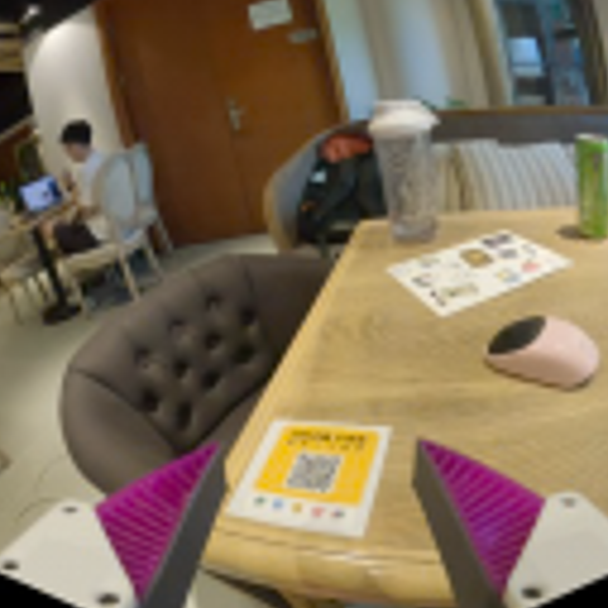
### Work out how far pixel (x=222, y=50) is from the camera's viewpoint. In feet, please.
9.2

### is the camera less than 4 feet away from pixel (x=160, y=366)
Yes.

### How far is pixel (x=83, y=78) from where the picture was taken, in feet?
9.6

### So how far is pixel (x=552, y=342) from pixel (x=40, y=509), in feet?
5.1

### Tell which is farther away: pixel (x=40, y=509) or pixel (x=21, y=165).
pixel (x=21, y=165)

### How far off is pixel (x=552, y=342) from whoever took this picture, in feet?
1.0

